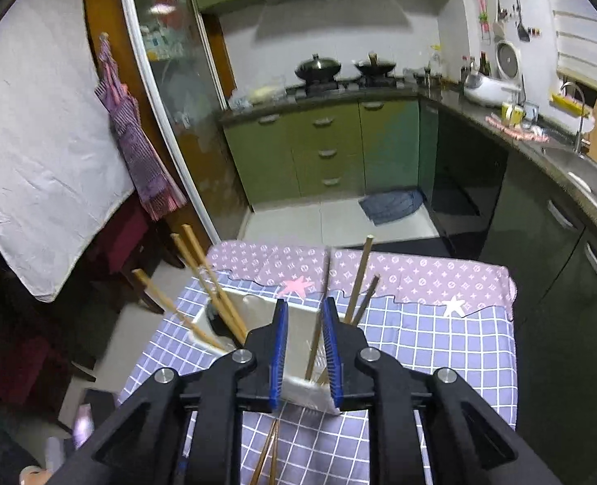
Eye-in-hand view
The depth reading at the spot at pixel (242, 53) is 1.55 m.
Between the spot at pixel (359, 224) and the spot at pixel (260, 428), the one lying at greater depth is the spot at pixel (359, 224).
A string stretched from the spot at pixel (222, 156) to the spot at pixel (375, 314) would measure 1.49 m.
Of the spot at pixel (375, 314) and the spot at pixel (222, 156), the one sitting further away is the spot at pixel (222, 156).
